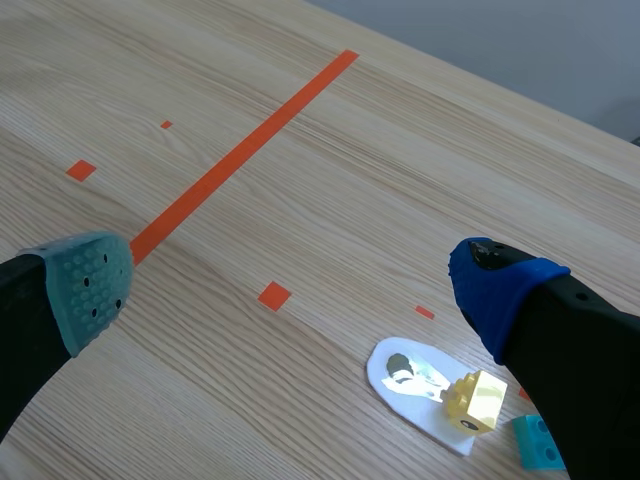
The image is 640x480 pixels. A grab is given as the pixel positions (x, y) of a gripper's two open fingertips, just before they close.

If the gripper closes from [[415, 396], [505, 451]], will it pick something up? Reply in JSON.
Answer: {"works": true}

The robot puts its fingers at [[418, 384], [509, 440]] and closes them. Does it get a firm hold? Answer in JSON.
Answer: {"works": true}

